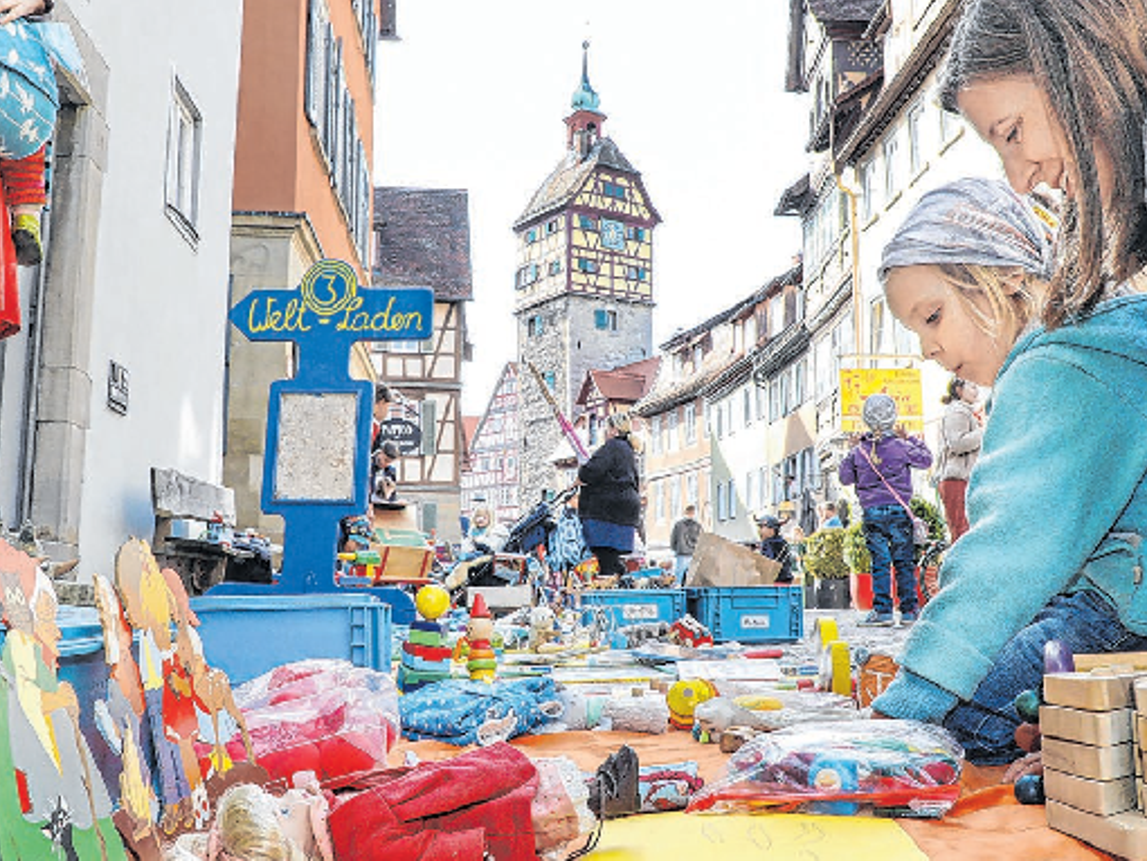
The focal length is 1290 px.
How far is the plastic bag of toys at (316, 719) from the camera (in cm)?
241.8
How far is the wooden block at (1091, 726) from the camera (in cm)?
167.3
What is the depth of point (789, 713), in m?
2.912
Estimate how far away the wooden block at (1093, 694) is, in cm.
167.6
